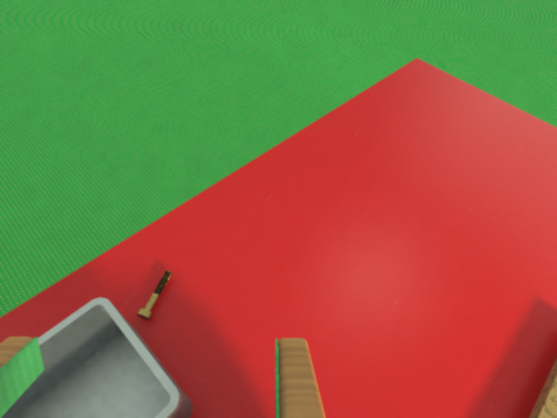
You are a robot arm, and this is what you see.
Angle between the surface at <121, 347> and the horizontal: 0°
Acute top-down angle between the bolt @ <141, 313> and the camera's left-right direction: 73°
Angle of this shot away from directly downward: 37°
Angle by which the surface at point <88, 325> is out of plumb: 0°
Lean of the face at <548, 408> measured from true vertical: 78°
